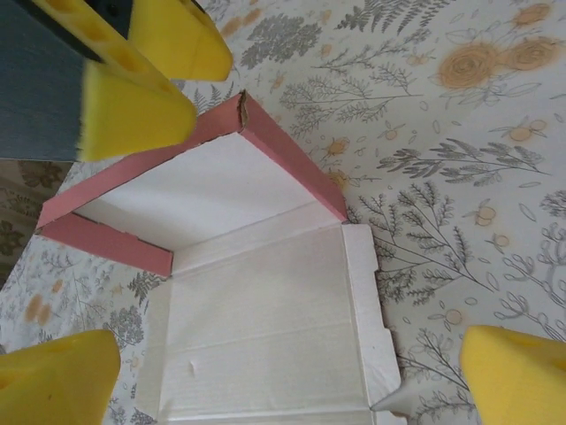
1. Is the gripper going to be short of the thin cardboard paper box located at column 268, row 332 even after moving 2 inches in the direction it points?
Yes
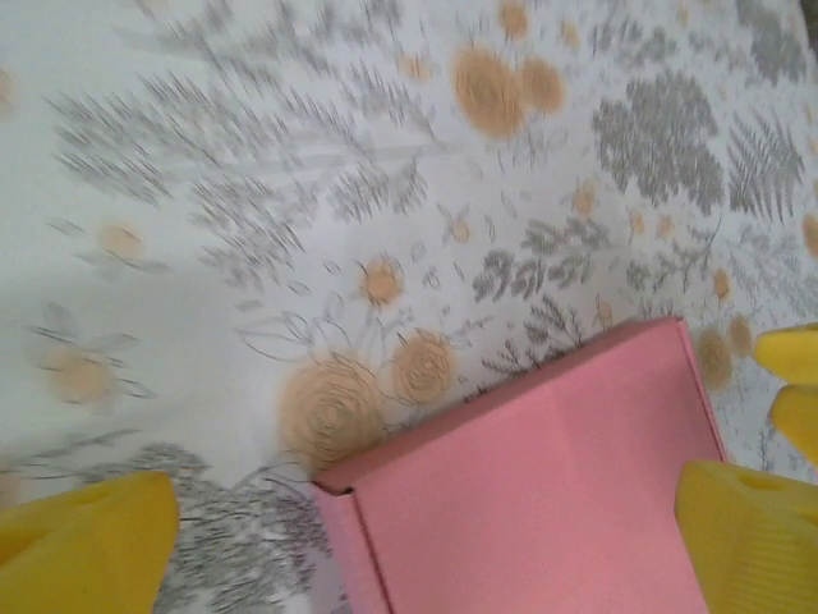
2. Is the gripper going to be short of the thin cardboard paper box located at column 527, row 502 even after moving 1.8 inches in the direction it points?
Yes
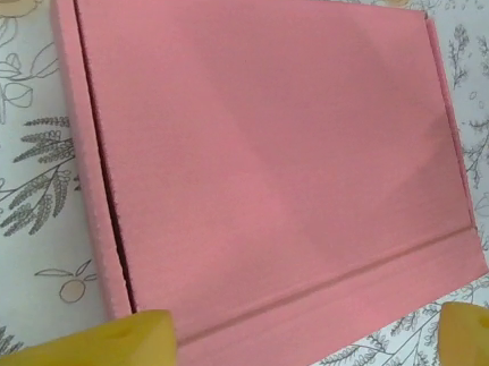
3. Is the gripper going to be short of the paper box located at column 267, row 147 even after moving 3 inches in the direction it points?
Yes
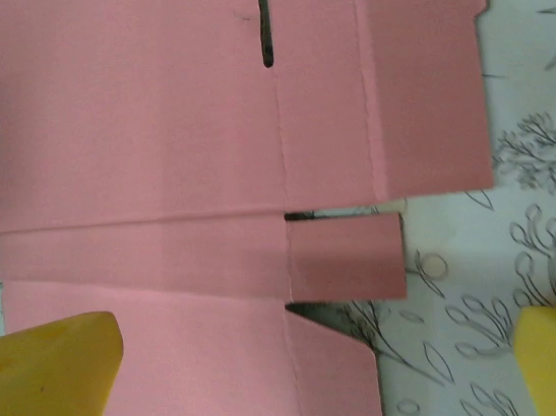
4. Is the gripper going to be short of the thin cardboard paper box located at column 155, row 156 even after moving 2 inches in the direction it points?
Yes
